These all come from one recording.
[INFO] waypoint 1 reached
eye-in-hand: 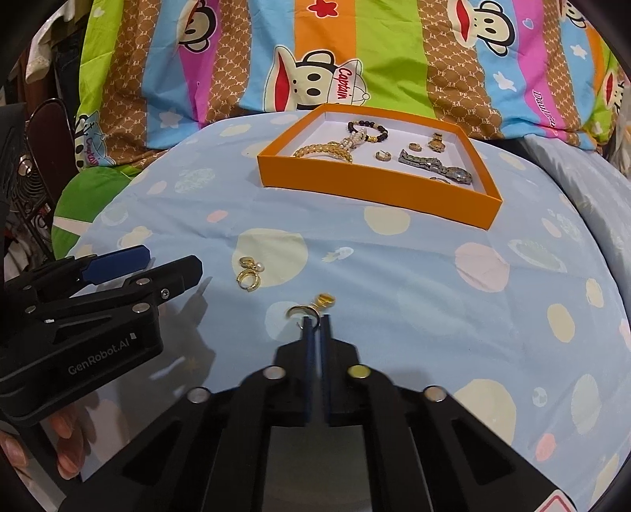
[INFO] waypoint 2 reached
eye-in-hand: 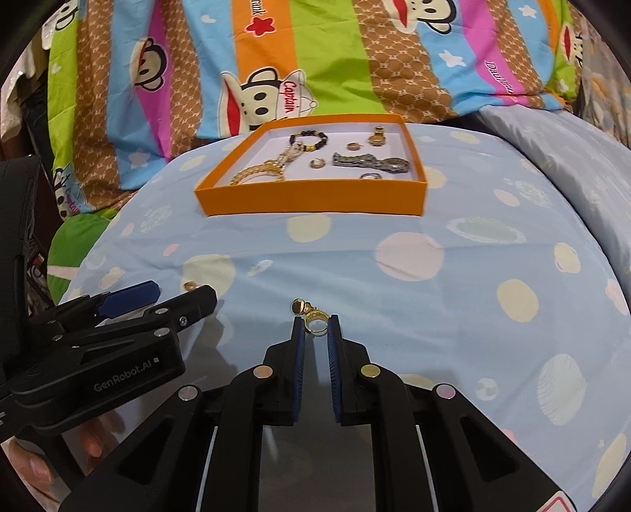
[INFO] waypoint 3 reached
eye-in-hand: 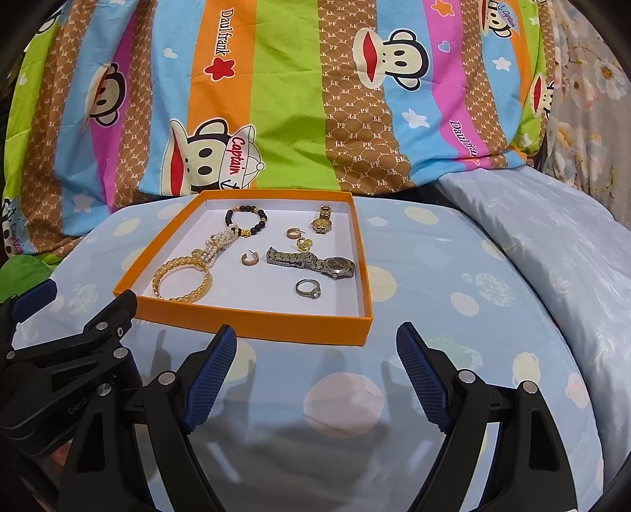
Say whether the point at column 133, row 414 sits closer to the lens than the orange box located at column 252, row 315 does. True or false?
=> True.
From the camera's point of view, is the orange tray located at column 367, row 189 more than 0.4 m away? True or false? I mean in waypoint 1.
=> False.
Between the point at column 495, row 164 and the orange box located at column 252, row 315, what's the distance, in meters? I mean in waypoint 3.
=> 0.642 m.
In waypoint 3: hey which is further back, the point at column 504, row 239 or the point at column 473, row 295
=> The point at column 504, row 239.
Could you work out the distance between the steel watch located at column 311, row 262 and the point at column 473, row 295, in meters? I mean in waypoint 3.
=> 0.162 m.
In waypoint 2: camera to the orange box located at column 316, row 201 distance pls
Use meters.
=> 0.195 m.
